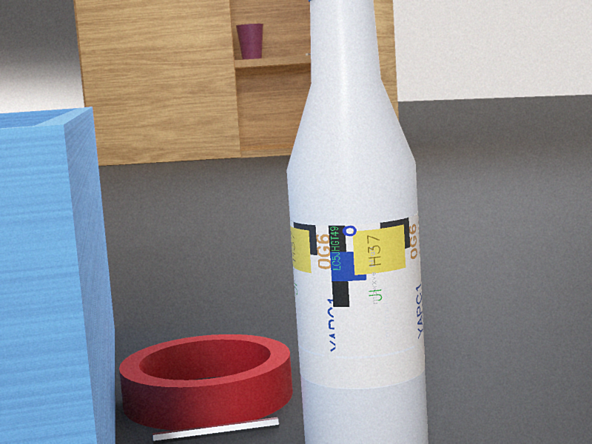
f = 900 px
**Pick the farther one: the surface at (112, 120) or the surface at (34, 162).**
the surface at (112, 120)

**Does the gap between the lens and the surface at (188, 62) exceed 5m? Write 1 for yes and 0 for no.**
0

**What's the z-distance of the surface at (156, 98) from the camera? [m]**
2.23m

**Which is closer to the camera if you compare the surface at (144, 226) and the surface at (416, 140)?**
the surface at (144, 226)

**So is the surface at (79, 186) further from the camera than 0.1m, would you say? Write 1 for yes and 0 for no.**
1

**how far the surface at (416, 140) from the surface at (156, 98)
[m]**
0.71m

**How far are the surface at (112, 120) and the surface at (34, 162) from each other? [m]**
2.02m

